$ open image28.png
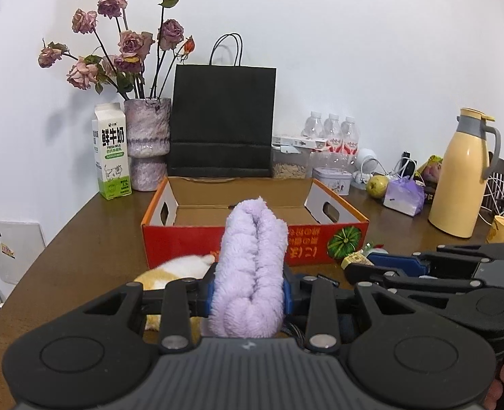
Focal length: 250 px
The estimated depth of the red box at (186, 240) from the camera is 31.5 cm.
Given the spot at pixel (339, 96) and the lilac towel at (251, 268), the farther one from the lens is the spot at pixel (339, 96).
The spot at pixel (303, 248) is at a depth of 35.1 cm.
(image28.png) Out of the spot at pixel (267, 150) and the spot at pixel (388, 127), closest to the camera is the spot at pixel (267, 150).
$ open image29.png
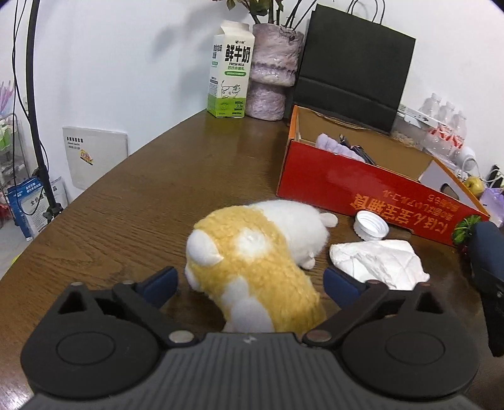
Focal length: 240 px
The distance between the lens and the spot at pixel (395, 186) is 22.3 cm.
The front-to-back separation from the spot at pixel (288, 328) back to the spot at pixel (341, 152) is 19.2 cm.
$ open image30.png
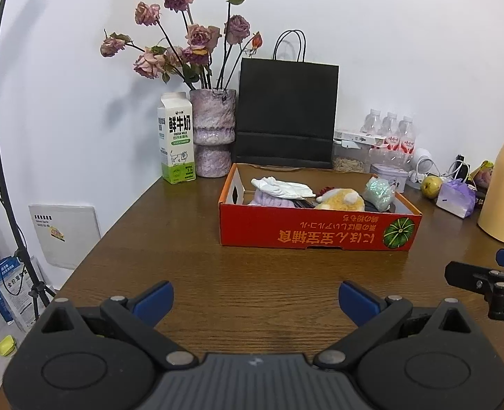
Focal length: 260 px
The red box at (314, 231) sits 37.0 cm from the camera.
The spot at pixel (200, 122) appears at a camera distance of 62.6 cm.
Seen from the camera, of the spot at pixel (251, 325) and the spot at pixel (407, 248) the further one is the spot at pixel (407, 248).
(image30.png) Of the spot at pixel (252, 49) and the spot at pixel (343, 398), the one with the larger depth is the spot at pixel (252, 49).
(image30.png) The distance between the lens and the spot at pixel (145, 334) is 6.7 cm.
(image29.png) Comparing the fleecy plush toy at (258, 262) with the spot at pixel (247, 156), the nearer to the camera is the fleecy plush toy at (258, 262).
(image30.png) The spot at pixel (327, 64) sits 56.3 cm from the camera.
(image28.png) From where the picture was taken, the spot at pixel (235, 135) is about 60.6 cm away.
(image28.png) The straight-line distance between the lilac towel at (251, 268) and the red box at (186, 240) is 21.2 cm.
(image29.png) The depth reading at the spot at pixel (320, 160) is 22.9 cm.
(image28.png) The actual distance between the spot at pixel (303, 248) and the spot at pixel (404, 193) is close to 41.1 cm.
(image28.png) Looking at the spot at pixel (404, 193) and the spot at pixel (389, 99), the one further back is the spot at pixel (389, 99).
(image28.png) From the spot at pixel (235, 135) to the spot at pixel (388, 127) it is 56.1 cm.
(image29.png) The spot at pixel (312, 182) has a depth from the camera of 24.6 cm.
